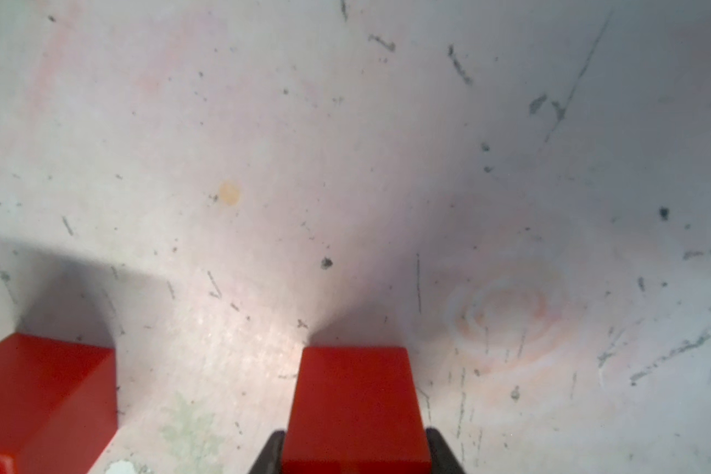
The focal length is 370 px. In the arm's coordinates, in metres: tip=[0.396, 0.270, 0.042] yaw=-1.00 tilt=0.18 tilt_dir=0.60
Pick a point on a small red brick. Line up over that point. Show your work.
Small red brick: at (356, 407)
Where the gripper would land: (348, 444)
Error right in the picture ≈ 0.002 m
Error up in the picture ≈ 0.011 m
Picture right, in the arm's axes = (cos(yaw), sin(yaw)) = (cos(-1.00), sin(-1.00)) = (0.540, -0.841)
Picture up, in the arm's axes = (-sin(yaw), cos(yaw)) = (0.841, 0.540)
Move = error right × picture right + error up × picture up = 0.002 × (0.540, -0.841) + 0.011 × (0.841, 0.540) = (0.010, 0.004) m
Goal = tip + move = (0.396, 0.270) + (0.010, 0.004) = (0.406, 0.274) m
Distance to move = √(0.010² + 0.004²) = 0.011 m
Lined up to begin with (within 0.02 m)? 0.011 < 0.02, so yes
